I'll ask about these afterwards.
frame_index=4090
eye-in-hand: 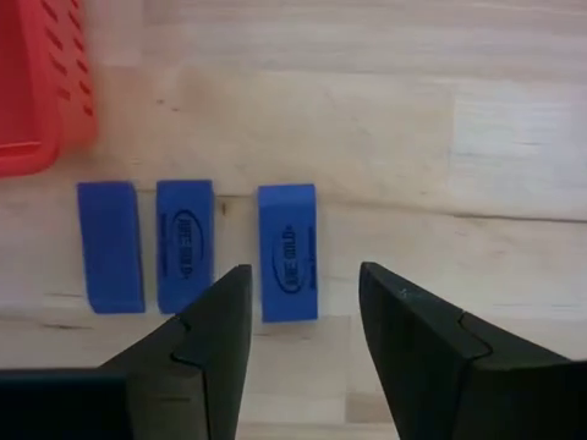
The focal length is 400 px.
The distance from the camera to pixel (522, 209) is 15.6 cm.
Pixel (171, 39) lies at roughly 14.1 cm from the camera.
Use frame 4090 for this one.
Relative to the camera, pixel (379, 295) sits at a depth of 9.9 cm.
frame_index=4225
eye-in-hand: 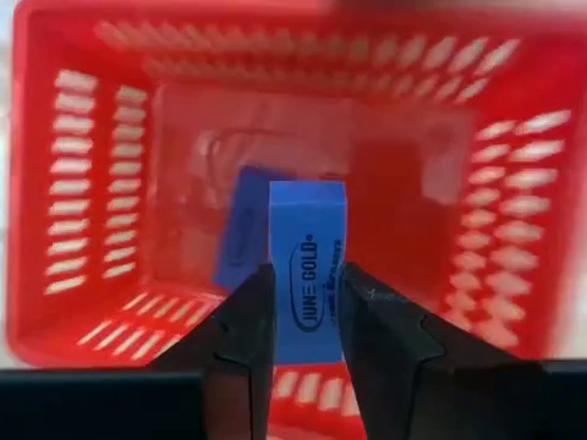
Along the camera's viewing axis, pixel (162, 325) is 15.1 cm out.
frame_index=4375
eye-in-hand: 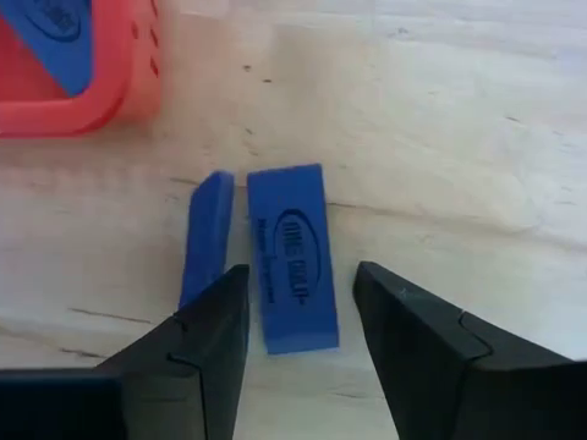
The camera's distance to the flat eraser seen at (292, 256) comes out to 10.4 cm.
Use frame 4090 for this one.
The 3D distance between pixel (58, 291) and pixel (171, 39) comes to 10.4 cm.
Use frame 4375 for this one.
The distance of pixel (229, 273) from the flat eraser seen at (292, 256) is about 1.7 cm.
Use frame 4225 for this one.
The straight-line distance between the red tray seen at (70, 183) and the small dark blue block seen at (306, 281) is 9.0 cm.
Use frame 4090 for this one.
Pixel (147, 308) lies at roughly 15.2 cm from the camera.
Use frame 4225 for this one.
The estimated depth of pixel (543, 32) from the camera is 8.9 cm.
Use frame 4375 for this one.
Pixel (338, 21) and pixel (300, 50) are 1.2 cm apart.
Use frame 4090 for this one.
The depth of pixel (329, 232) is 15.3 cm.
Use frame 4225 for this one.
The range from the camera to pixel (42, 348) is 12.5 cm.
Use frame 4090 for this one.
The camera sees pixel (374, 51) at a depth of 14.6 cm.
